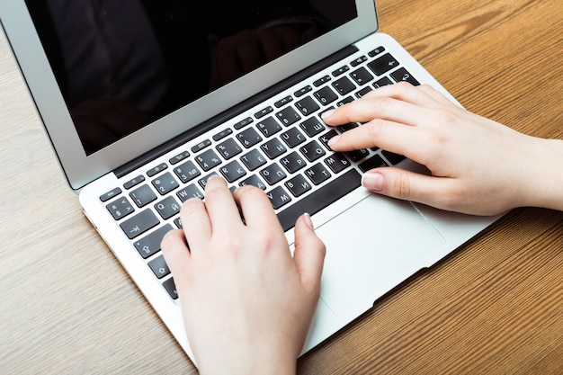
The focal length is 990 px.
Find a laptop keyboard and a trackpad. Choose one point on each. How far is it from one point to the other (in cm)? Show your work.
Laptop keyboard: at (259, 160), depth: about 77.5 cm
Trackpad: at (372, 251), depth: about 74.0 cm
Gap across the image: about 11.0 cm
Depth gap = 77.5 - 74.0 = 3.5 cm
Total distance = sqrt(gap across the image^2 + depth gap^2) = sqrt(11.0^2 + 3.5^2) = 11.5 cm
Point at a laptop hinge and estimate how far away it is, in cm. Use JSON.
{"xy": [232, 111], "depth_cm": 80.7}
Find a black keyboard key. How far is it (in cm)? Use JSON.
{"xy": [320, 198], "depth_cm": 76.3}
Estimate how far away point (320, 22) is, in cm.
82.1
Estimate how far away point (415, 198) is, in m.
0.75
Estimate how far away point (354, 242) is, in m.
0.75
